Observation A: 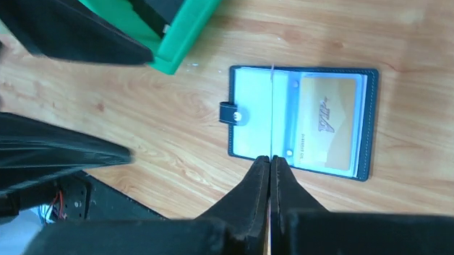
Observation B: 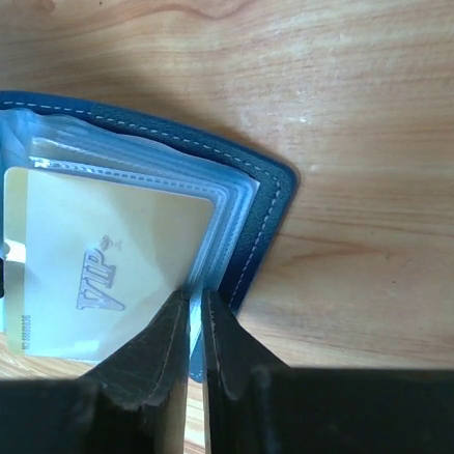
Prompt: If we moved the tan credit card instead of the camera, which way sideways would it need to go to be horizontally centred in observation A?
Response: left

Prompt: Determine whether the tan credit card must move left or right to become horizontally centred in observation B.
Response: right

